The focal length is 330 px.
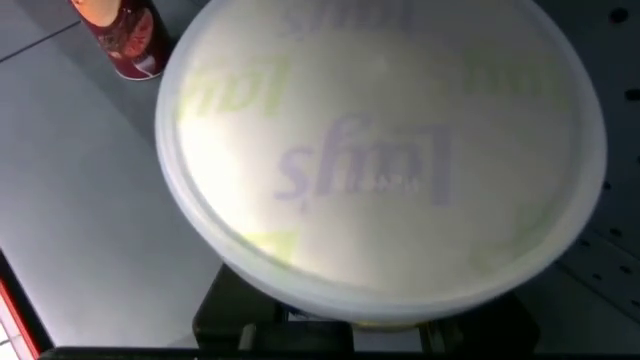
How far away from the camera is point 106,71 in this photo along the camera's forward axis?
0.352 metres

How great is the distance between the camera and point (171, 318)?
0.224 m

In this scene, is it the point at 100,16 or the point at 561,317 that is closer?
the point at 561,317

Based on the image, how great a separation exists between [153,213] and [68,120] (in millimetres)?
149

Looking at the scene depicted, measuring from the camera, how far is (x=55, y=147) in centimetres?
30.3

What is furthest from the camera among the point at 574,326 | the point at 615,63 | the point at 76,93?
the point at 76,93

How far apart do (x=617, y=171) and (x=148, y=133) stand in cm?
34.4

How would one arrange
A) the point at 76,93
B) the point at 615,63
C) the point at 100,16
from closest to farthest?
the point at 615,63 → the point at 100,16 → the point at 76,93

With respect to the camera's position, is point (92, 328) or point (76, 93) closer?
point (92, 328)

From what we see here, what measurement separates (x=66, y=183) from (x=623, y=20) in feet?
1.240

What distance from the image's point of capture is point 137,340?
0.715ft

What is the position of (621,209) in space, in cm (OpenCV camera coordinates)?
(16.4, 1.5, 18.1)

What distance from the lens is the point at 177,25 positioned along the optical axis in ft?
1.263

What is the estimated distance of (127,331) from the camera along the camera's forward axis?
0.221 meters

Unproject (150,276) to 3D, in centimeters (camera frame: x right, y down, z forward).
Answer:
(-12.4, 7.0, 24.0)

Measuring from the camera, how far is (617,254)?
0.199 m

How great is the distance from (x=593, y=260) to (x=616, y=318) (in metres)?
0.047

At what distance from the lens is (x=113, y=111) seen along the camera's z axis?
32.2 centimetres

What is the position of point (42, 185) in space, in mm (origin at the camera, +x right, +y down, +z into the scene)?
(-240, 4, 282)

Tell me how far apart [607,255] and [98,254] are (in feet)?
1.149

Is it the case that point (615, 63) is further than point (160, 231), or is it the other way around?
point (160, 231)

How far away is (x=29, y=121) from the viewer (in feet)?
1.046

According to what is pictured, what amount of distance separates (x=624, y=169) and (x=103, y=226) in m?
0.342
